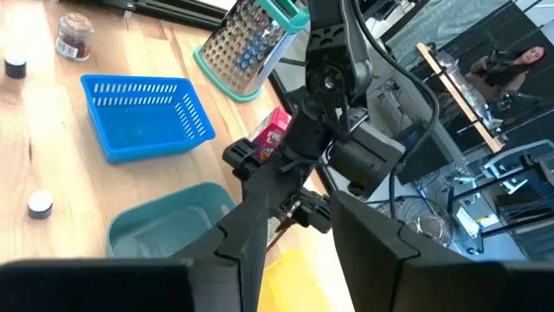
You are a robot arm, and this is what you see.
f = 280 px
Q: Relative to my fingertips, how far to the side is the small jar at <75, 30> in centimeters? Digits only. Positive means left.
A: 28
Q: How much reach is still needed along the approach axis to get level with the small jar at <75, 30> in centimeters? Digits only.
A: 31
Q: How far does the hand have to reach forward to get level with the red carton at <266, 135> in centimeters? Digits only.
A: 33
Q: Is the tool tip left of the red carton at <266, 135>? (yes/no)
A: no
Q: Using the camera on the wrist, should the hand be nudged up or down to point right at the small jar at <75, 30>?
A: up
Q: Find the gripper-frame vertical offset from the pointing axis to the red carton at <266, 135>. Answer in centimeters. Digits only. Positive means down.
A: 7
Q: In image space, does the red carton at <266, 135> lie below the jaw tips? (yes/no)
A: no
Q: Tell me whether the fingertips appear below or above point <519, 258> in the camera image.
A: above
